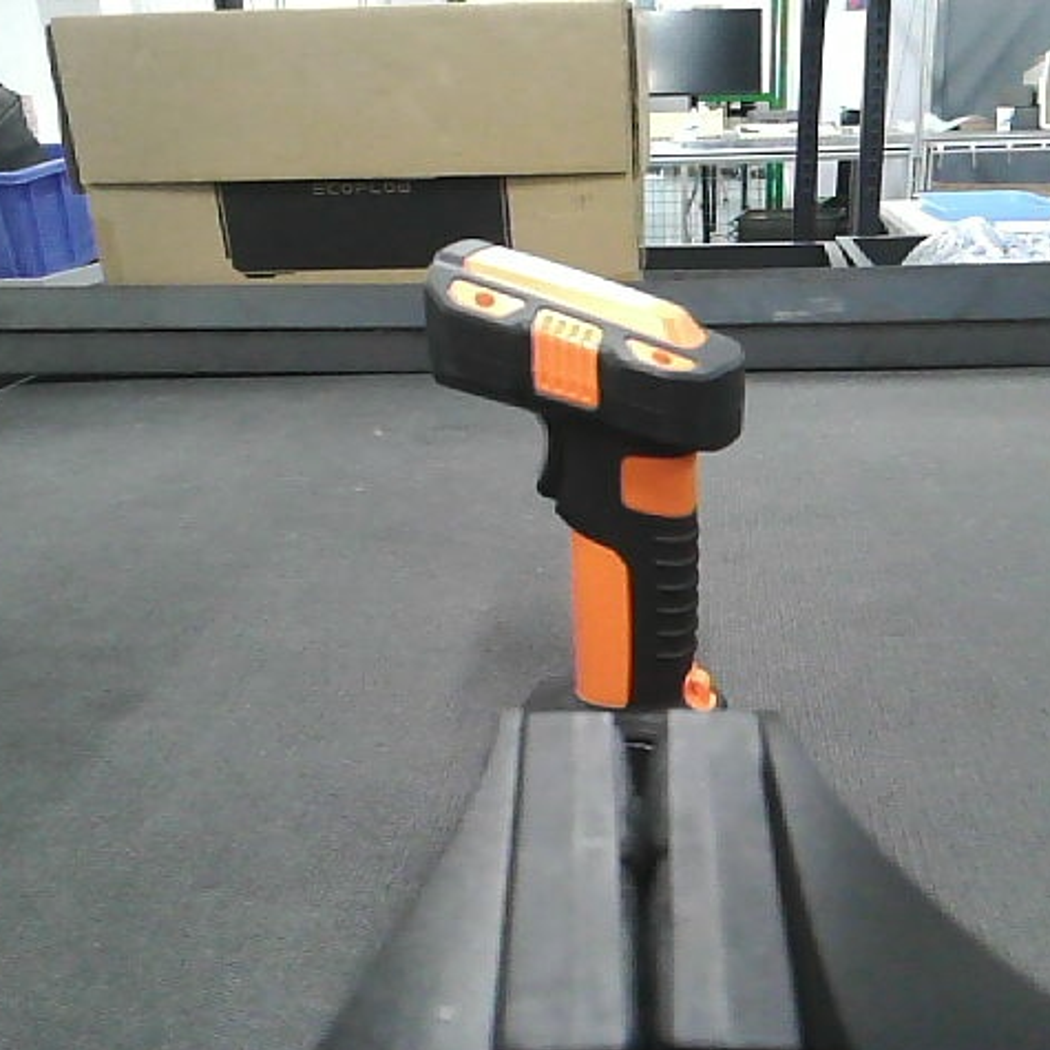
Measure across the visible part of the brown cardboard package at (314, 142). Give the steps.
Physical size ≈ 47.7 cm
Edges: (71, 146), (639, 138)
Size in pixels = √((639 − 71)² + (146 − 138)²) = 568 px
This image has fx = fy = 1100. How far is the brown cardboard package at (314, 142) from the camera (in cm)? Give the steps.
Distance = focal length × physical size / size in pixels = 1100 × 47.7 / 568 = 92.4 cm
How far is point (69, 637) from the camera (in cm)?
51.5
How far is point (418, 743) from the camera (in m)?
0.422
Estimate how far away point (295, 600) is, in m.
0.546
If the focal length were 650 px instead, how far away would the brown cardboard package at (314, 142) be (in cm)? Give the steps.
Distance = focal length × physical size / size in pixels = 650 × 47.7 / 568 = 54.6 cm
